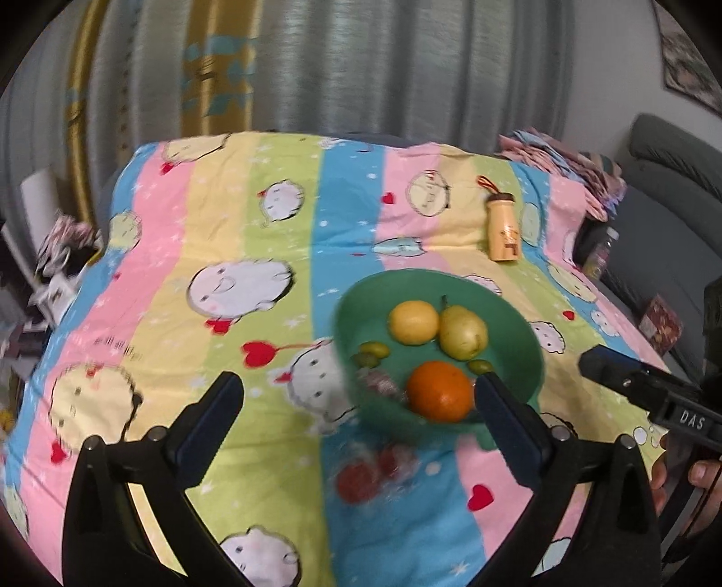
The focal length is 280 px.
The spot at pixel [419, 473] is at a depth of 20.0 cm.
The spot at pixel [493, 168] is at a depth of 54.4 cm.
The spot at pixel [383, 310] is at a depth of 32.2 cm.
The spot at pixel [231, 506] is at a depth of 15.5 cm.
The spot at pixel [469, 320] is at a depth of 29.1 cm.
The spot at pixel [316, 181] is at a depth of 46.3 cm.
